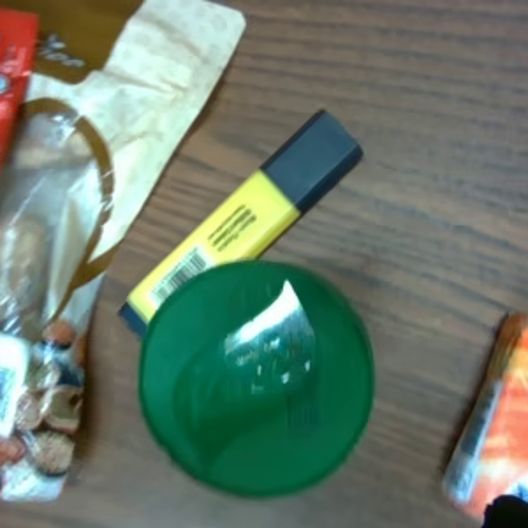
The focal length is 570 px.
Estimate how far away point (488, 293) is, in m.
0.22
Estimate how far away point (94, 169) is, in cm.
23.2
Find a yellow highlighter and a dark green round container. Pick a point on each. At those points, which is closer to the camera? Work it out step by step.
Yellow highlighter: at (319, 155), depth ≈ 21.6 cm
Dark green round container: at (275, 458), depth ≈ 15.4 cm
Comparison: 15.4 < 21.6
Answer: dark green round container
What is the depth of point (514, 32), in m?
0.22
